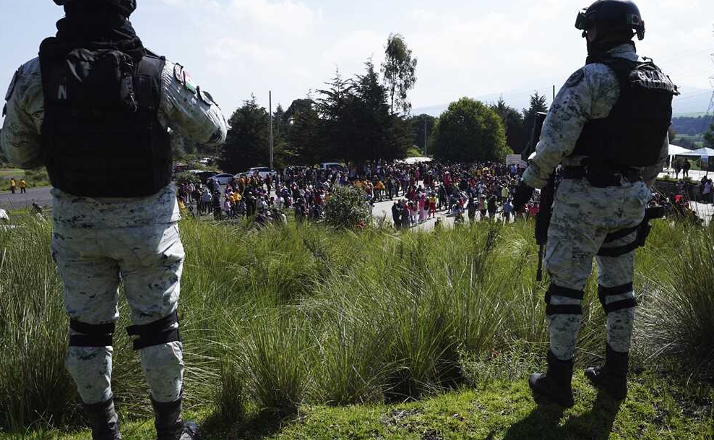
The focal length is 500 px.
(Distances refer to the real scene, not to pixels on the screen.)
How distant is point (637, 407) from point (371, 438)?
4.17ft

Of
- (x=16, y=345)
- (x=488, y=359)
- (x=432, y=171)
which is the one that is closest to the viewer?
(x=16, y=345)

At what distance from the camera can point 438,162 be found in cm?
4408

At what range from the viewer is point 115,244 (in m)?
1.92

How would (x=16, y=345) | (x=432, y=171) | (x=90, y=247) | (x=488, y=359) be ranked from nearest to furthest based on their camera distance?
(x=90, y=247)
(x=16, y=345)
(x=488, y=359)
(x=432, y=171)

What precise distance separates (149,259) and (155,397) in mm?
571

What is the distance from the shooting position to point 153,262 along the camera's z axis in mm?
1961

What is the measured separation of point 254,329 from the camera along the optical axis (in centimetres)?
246

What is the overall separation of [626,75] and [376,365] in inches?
71.7

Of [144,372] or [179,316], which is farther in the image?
[179,316]

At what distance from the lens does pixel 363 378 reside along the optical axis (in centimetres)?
253

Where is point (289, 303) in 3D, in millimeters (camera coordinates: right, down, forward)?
(-611, 754, 4543)

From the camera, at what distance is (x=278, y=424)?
2.18 meters

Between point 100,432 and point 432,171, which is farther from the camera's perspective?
point 432,171

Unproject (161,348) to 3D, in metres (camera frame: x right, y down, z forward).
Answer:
(-0.78, 0.51, 1.99)

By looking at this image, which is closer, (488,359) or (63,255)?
(63,255)

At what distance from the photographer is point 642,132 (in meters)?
2.27

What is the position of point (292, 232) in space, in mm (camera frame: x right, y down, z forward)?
(-823, 154, 6366)

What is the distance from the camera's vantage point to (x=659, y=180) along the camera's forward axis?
949 inches

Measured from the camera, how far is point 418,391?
268 cm

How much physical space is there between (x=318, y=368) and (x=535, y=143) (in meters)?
1.67

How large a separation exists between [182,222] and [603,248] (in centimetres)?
490

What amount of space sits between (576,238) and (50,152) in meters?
2.25
